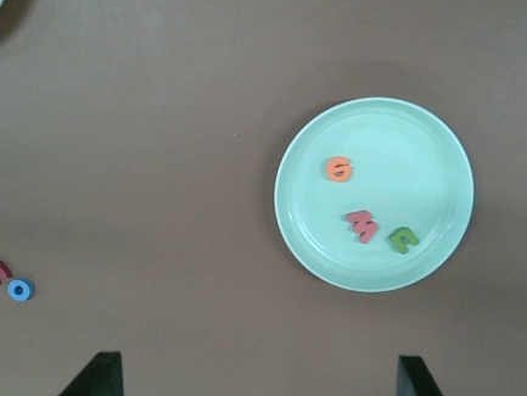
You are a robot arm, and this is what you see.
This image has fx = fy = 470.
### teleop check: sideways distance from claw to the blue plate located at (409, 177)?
Right by 131 millimeters

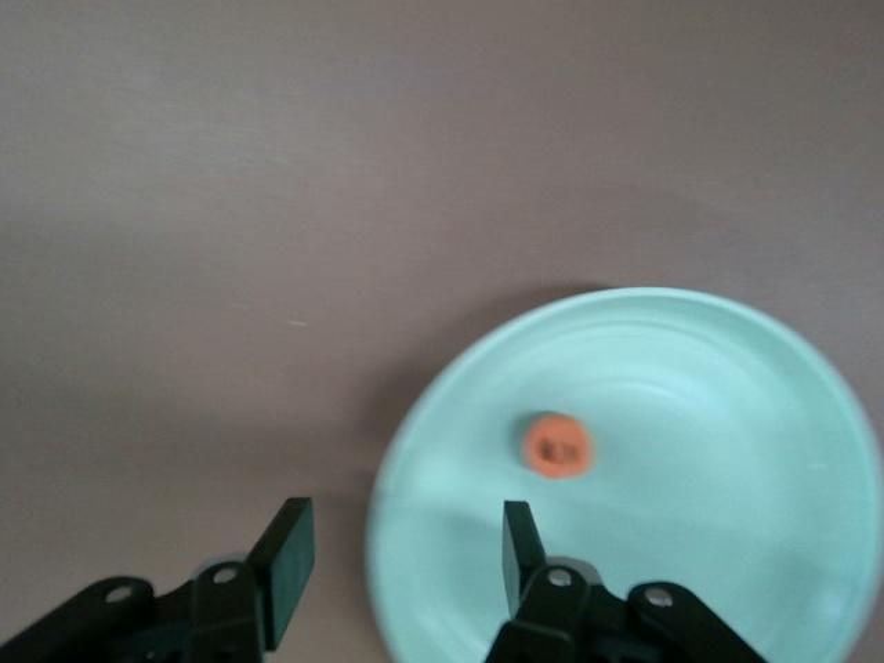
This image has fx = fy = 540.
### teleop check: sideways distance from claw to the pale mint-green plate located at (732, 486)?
Right by 132 millimeters

